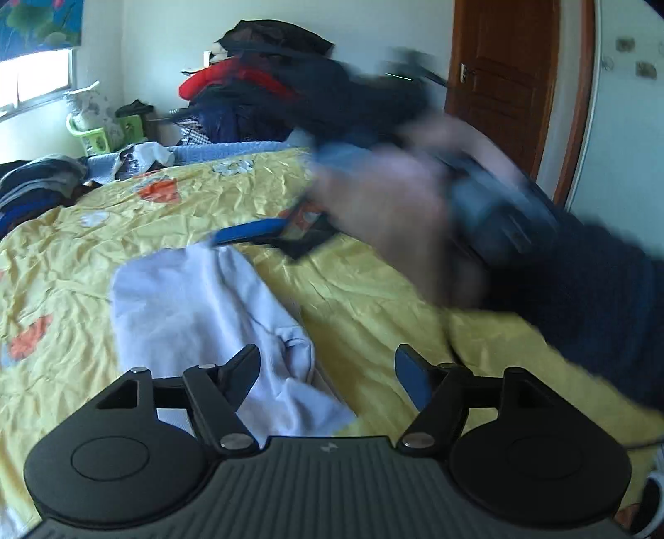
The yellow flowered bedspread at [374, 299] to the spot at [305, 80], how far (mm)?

214 millimeters

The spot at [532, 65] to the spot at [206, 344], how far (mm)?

2569 millimeters

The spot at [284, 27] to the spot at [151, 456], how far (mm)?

2031 millimeters

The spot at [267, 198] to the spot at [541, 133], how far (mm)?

2387 millimeters

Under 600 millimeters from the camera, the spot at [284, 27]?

no

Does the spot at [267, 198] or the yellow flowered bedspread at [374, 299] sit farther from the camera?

the spot at [267, 198]

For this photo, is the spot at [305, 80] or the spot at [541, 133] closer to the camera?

the spot at [305, 80]

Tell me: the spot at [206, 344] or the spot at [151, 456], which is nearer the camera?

the spot at [151, 456]

